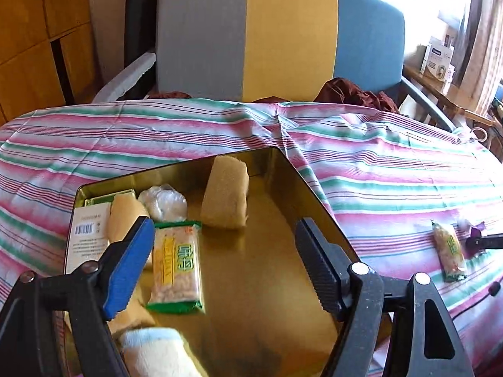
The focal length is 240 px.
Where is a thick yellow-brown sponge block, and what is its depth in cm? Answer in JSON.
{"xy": [224, 203], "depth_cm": 25.8}
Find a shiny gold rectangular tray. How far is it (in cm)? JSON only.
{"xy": [264, 329], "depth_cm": 18.6}
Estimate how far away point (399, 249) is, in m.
0.240
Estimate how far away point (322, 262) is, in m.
0.080
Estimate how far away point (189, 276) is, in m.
0.210
